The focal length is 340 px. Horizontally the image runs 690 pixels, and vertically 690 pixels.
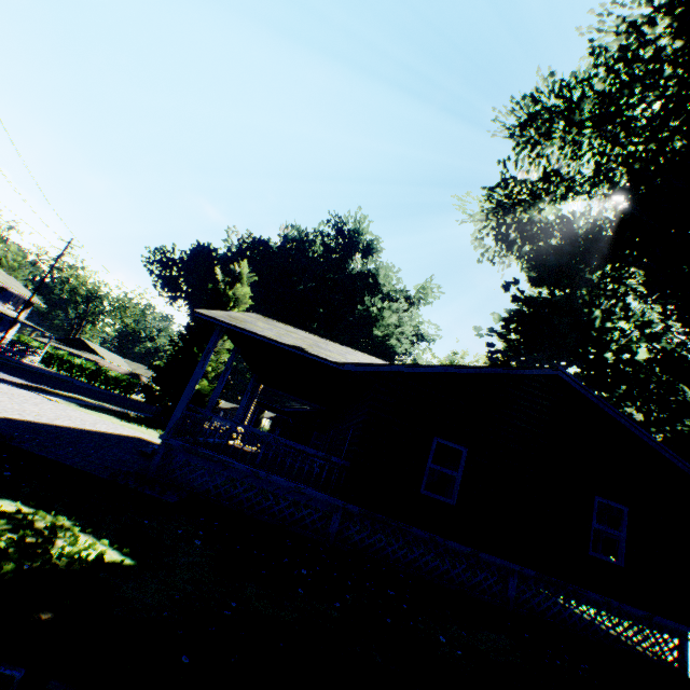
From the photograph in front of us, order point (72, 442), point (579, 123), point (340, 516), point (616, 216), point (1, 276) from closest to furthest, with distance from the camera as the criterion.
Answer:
point (340, 516)
point (72, 442)
point (616, 216)
point (579, 123)
point (1, 276)

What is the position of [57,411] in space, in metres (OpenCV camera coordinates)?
(-12.00, 2.77, 14.41)

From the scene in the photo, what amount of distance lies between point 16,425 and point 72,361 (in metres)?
55.3

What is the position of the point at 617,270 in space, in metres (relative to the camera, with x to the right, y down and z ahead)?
(9.53, -2.62, 12.08)

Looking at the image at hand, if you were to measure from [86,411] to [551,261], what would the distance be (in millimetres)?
23874

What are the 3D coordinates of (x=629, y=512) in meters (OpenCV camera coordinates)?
(8.27, 4.88, 10.04)

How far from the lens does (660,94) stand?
1260cm

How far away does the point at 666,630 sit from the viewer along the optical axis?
9.34m

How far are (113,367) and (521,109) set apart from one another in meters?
78.7

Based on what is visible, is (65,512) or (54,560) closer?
(54,560)

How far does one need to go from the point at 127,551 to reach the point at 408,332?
144 ft

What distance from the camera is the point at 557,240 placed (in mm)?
18203

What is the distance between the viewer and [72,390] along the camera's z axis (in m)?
27.2

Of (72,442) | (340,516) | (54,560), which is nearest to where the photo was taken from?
(54,560)

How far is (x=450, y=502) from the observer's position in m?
9.53

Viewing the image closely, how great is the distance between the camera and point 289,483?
912 cm

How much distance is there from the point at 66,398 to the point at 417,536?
20.4 meters

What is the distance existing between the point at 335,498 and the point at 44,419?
1024 centimetres

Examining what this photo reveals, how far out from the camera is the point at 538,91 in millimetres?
18578

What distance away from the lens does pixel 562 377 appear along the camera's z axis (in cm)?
1044

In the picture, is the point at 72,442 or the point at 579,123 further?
the point at 579,123

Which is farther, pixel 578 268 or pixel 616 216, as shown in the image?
pixel 578 268

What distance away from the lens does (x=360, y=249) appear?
5462 cm
